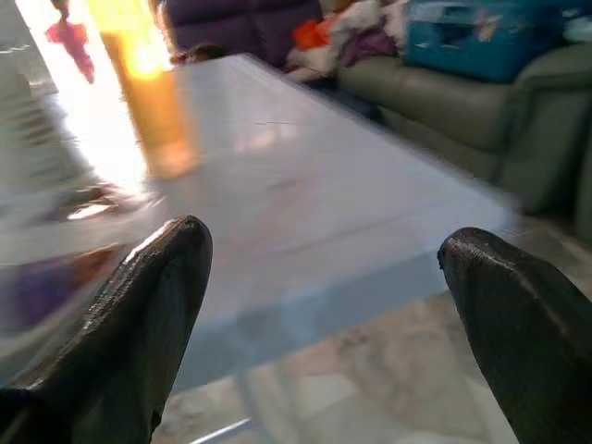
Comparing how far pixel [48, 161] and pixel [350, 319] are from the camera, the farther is pixel [48, 161].
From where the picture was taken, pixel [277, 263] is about 21.5 cm away.
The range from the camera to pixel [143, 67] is 29.1 cm.
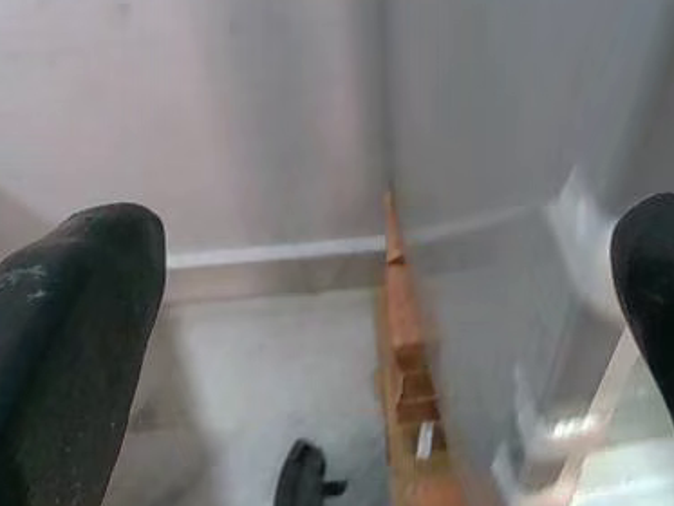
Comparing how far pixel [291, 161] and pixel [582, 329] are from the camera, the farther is pixel [291, 161].
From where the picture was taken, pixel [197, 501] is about 84.8 cm away.
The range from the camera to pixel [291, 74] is 70.8 cm.
